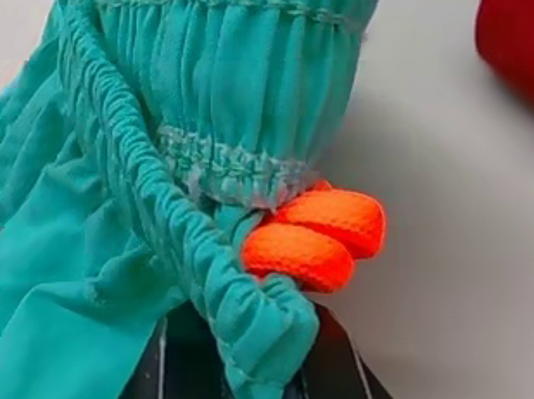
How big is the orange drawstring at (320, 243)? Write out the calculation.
Real size ≈ 1.1 cm
Endpoints: (283, 206), (352, 275)
Apparent size = √((352 - 283)² + (275 - 206)²) = 98 px
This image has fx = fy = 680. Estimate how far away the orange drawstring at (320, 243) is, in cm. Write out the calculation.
Distance from the camera = focal length · real size / apparent size = 680 · 1.1 / 98 = 7.6 cm
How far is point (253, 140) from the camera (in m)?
0.076
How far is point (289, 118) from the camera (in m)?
0.076
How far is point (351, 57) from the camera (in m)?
0.081
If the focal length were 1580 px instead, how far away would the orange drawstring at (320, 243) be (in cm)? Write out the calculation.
Distance from the camera = focal length · real size / apparent size = 1580 · 1.1 / 98 = 17.7 cm
